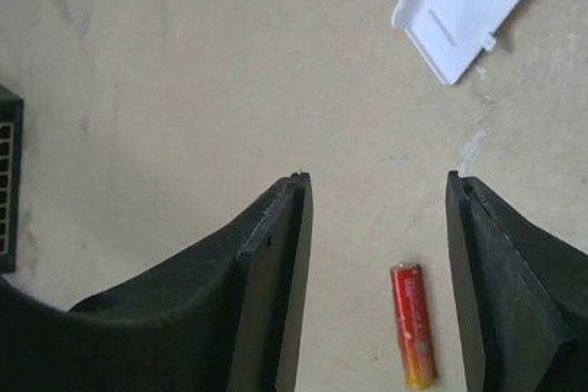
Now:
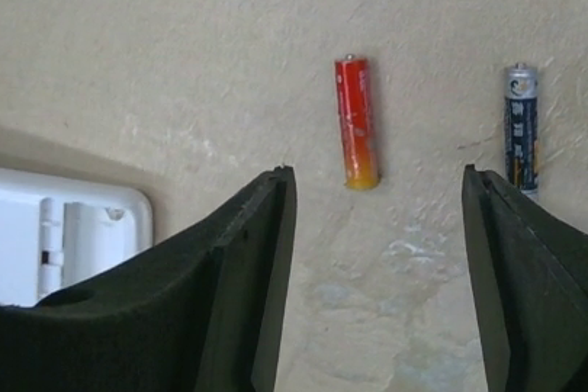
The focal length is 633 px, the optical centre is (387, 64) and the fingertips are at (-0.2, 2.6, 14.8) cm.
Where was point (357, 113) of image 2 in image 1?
[406, 318]
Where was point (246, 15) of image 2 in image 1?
[341, 220]
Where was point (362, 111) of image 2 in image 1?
[410, 316]
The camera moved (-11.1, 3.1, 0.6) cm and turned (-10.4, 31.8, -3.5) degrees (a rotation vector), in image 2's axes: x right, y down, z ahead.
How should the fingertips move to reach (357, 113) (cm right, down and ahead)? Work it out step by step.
Same point in image 1: (406, 318)
Lens distortion: small
Corrected for the turn = (406, 318) rotated by (10.4, -31.8, 3.5) degrees = (15, 207)
Parallax in x = 15 - 357 = -342 px
Pixels from centre = 15 - 387 = -372 px
Depth = (focal length * move right - pixels from centre * move ahead) / parallax = (633 * (-11.1) - (-372) * 0.6) / (-342) = (-7026.3 - (-223.2)) / (-342) = -6803.1 / (-342) = 19.9 cm
Right of the camera = (x - centre x) * depth / focal length = (357 - 387) * 19.9 / 633 = -0.9 cm
Down from the camera = (y - centre y) * depth / focal length = (113 - 64) * 19.9 / 633 = 1.5 cm
Offset = (right, down, depth) - fingertips = (-0.9, 1.5, 19.9) - (-0.2, 2.6, 14.8) = (-0.7, -1.1, 5.1) cm
If I closed now, would that point be between the fingertips? no
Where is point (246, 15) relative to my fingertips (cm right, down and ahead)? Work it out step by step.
Same point in image 1: (341, 220)
Lens distortion: small
Corrected for the turn = (341, 220) rotated by (10.4, -31.8, 3.5) degrees = (-73, 105)
Parallax in x = -73 - 246 = -319 px
Pixels from centre = -73 - 387 = -460 px
Depth = (focal length * move right - pixels from centre * move ahead) / parallax = (633 * (-11.1) - (-460) * 0.6) / (-319) = (-7026.3 - (-276)) / (-319) = -6750.3 / (-319) = 21.2 cm
Right of the camera = (x - centre x) * depth / focal length = (246 - 387) * 21.2 / 633 = -4.7 cm
Down from the camera = (y - centre y) * depth / focal length = (15 - 64) * 21.2 / 633 = -1.6 cm
Offset = (right, down, depth) - fingertips = (-4.7, -1.6, 21.2) - (-0.2, 2.6, 14.8) = (-4.5, -4.2, 6.4) cm
If I closed now, would that point be between the fingertips? no
